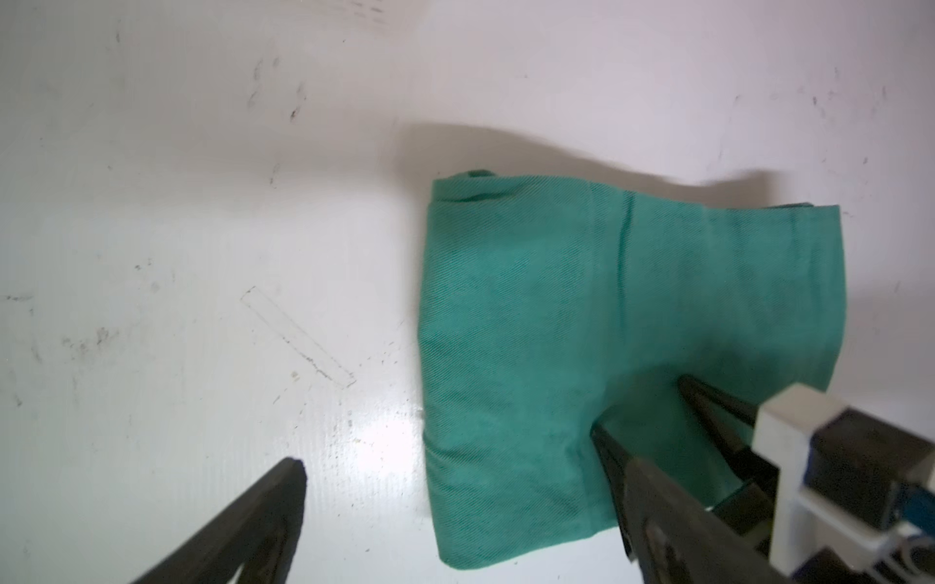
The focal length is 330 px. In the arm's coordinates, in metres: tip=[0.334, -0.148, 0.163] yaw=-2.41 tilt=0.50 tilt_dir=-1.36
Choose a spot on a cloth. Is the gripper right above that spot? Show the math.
Cloth: pixel (592, 290)
Spot straight below the gripper: (409, 358)
Error right in the picture ~ 0.121 m
Error up in the picture ~ 0.045 m
Picture right, in the arm's axes = (cos(yaw), sin(yaw)) = (cos(-2.41), sin(-2.41)) = (-0.744, -0.668)
Picture up, in the arm's axes = (-sin(yaw), cos(yaw)) = (0.668, -0.744)
Move = error right * picture right + error up * picture up = 0.121 * (-0.744, -0.668) + 0.045 * (0.668, -0.744) = (-0.060, -0.114) m
Goal = tip + move = (0.334, -0.148) + (-0.060, -0.114) = (0.274, -0.262) m
Distance to move = sqrt((-0.060)**2 + (-0.114)**2) = 0.129 m
Lined up (within 0.02 m)? 0.129 >= 0.02, so no
